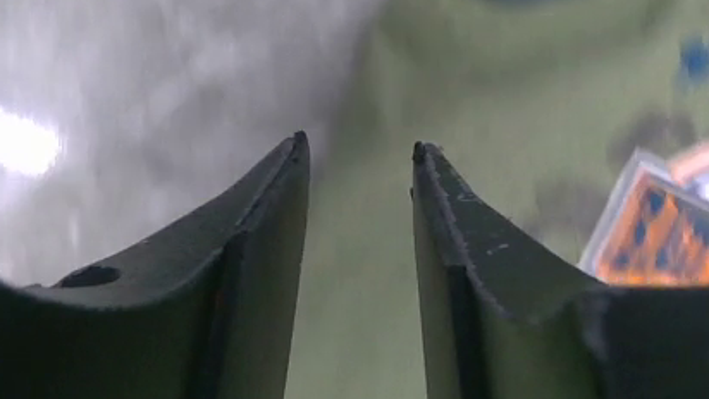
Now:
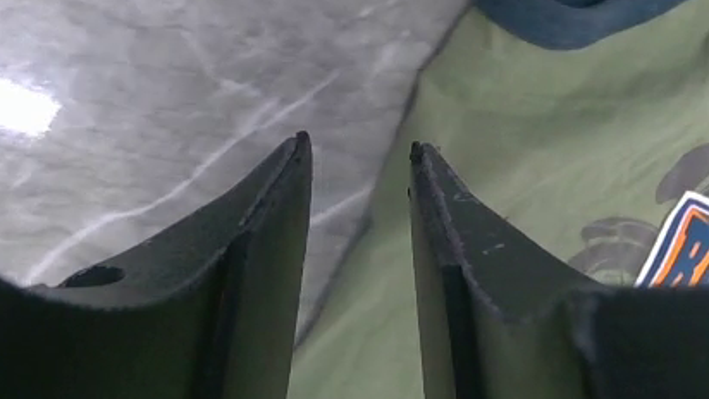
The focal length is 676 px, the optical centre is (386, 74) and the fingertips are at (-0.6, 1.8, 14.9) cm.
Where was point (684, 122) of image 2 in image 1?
[630, 87]
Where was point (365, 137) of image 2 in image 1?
[317, 89]
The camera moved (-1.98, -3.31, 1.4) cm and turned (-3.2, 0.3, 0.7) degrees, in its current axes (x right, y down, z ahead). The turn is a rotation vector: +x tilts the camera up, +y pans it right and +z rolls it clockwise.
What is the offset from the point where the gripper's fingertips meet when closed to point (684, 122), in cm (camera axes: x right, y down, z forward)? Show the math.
In image 1: (630, 87)
Lens distortion: small
With the camera's turn undone = (630, 87) rotated by (3.2, -0.3, -0.7) degrees = (626, 46)
Shift in y = 46 - 122 = -76 px
Pixels from centre = 46 - 74 = -28 px
Depth = (focal length * move down - pixels from centre * move ahead) / shift = (676 * (-3.31) - (-28) * 1.4) / (-76) = (-2237.56 - (-39.2)) / (-76) = -2198.36 / (-76) = 28.9 cm
Right of the camera = (x - centre x) * depth / focal length = (684 - 386) * 28.9 / 676 = 12.7 cm
Down from the camera = (y - centre y) * depth / focal length = (122 - 74) * 28.9 / 676 = 2.1 cm
Offset = (right, down, depth) - fingertips = (12.7, 2.1, 28.9) - (-0.6, 1.8, 14.9) = (13.3, 0.3, 14.0) cm
Is that point where the fingertips would close? no
